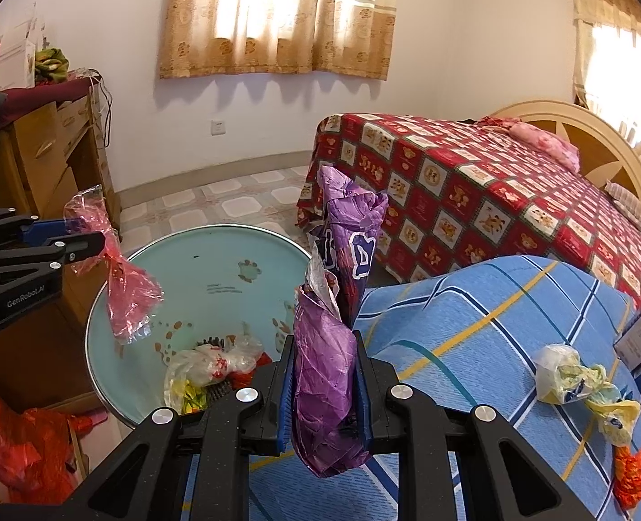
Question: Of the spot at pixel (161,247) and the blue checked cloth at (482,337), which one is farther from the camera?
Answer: The spot at pixel (161,247)

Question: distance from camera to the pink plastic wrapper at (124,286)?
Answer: About 16.0 centimetres

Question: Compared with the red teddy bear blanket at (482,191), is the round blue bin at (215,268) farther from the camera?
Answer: No

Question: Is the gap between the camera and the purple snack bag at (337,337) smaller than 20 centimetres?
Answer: Yes

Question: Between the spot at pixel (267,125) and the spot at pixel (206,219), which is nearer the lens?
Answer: The spot at pixel (206,219)

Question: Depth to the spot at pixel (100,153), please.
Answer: About 91.1 centimetres

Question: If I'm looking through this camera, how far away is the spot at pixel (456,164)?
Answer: About 60.4 centimetres

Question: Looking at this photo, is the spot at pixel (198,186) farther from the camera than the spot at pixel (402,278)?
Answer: Yes

